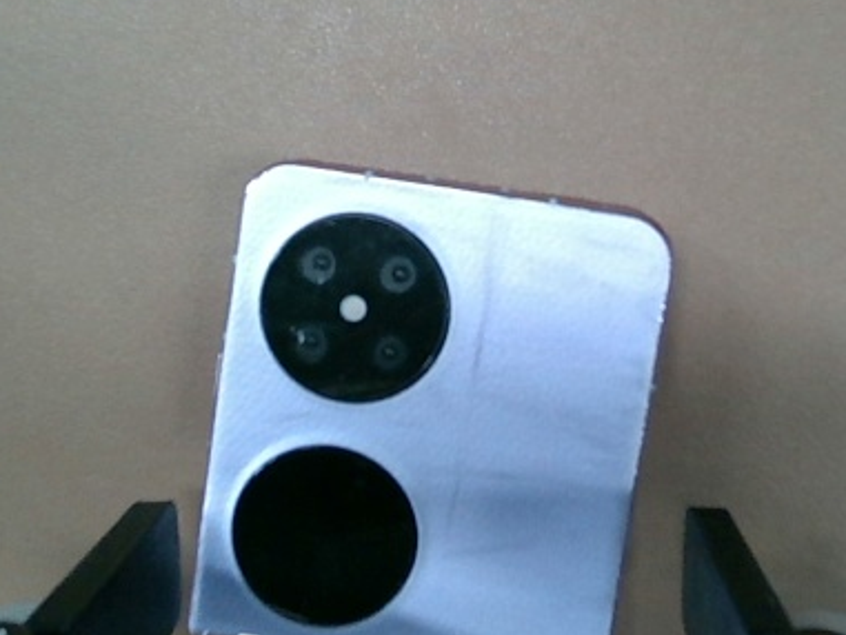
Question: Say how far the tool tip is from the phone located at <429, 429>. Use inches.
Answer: 1.0

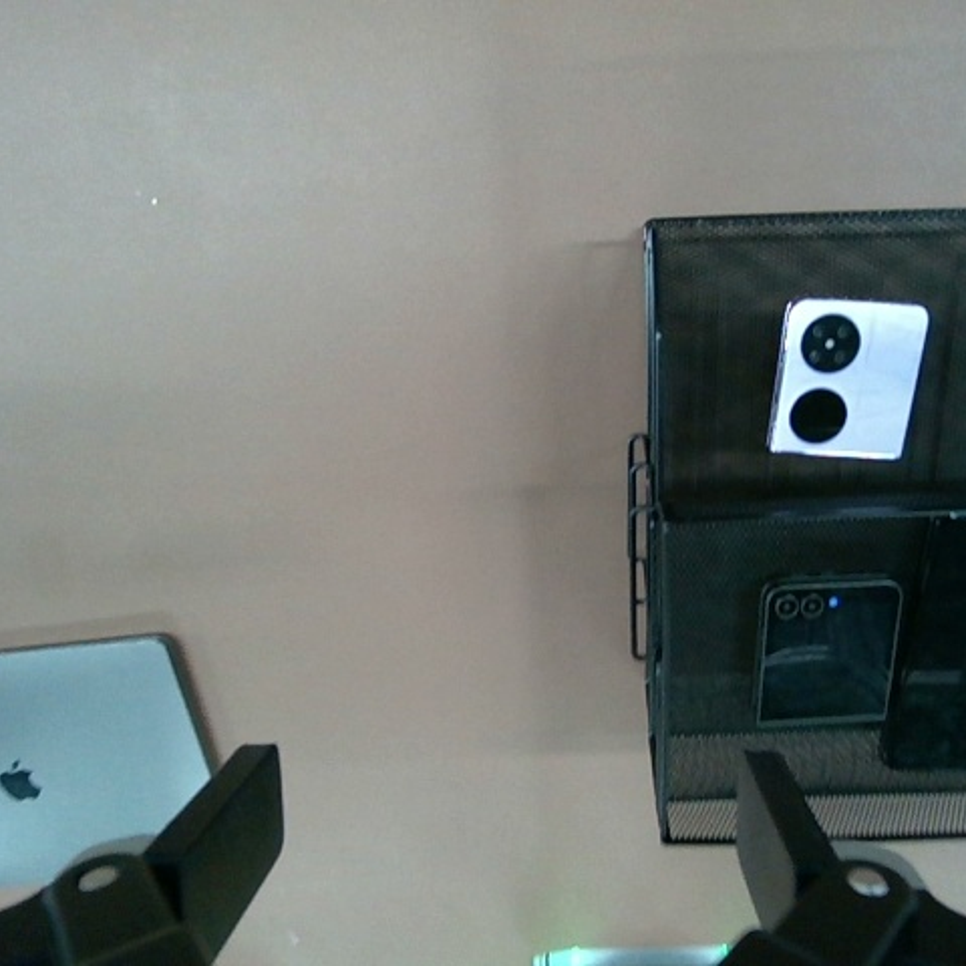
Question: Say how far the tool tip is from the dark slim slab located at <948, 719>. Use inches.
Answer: 13.7

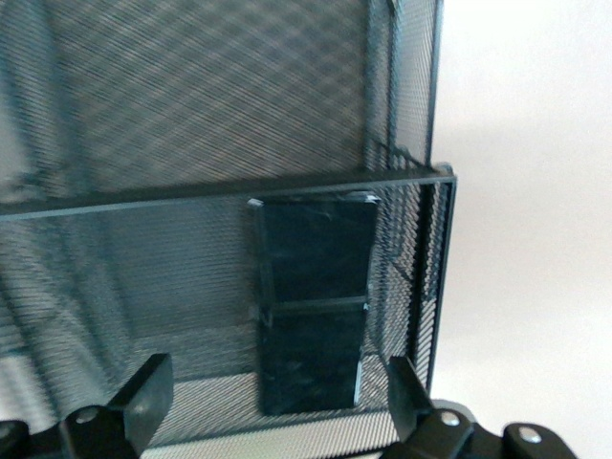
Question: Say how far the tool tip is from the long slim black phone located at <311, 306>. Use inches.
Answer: 2.4

